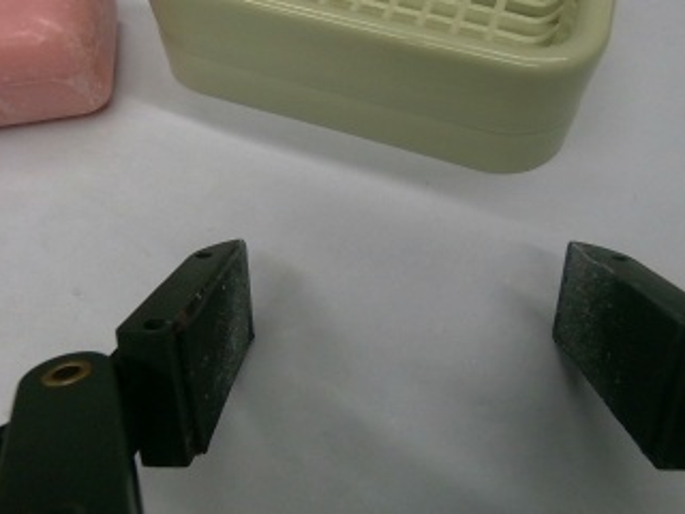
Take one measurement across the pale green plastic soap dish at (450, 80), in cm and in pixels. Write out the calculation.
True size ≈ 10.7 cm
Edges: (189, 85), (583, 85)
Size in the image = 583 − 189 = 394 px
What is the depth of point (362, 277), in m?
0.112
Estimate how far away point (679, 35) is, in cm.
15.6
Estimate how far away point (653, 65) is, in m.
0.149
